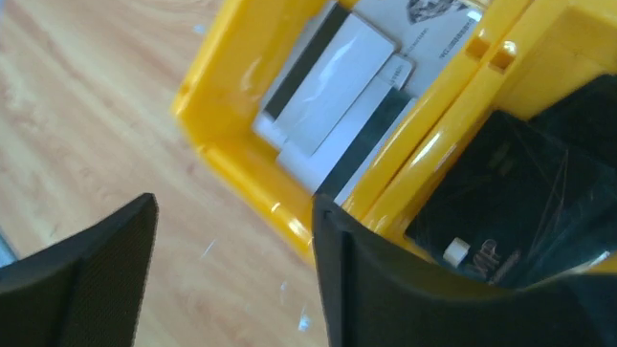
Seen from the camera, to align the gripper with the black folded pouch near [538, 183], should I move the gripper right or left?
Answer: Right
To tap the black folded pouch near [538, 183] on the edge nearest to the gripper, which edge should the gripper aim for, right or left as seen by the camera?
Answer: Left
